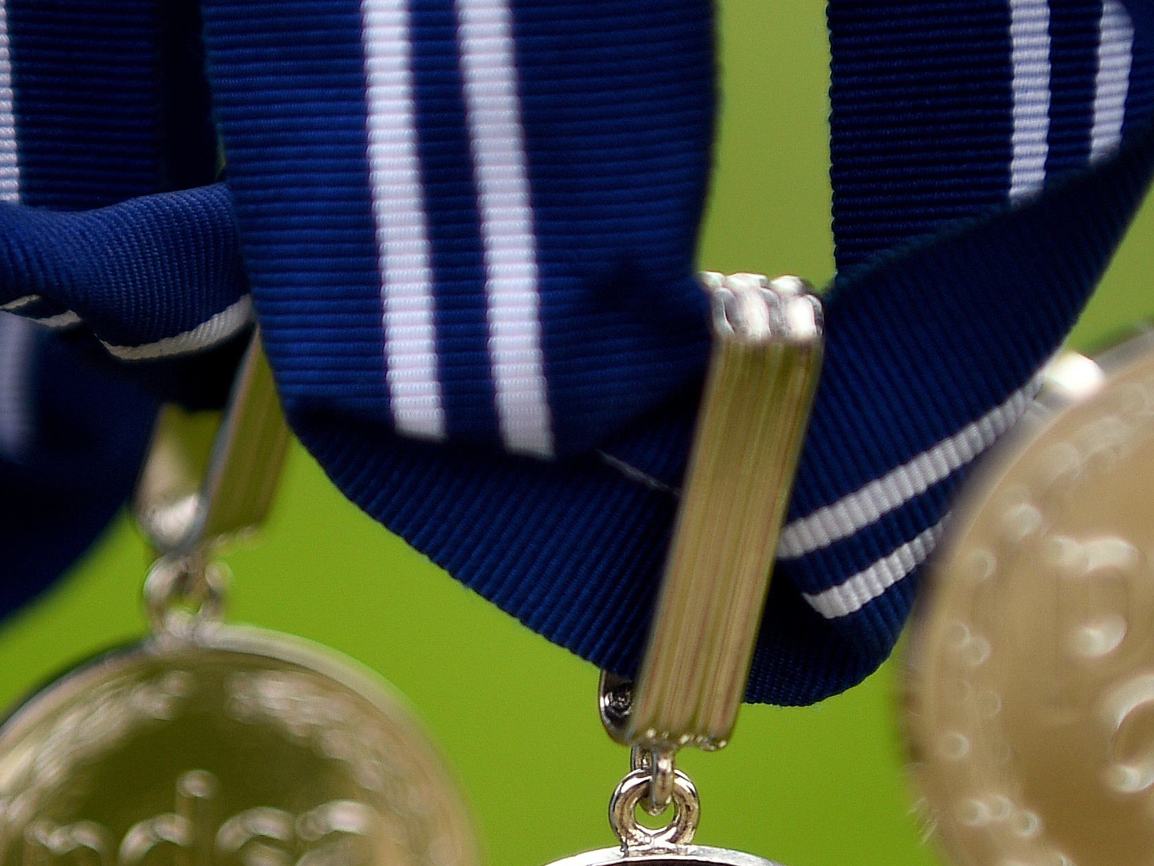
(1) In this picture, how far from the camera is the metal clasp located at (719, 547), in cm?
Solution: 18.9cm.
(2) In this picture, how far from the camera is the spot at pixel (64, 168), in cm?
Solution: 22.1cm.
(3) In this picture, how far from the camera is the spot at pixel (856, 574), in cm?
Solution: 20.0cm.
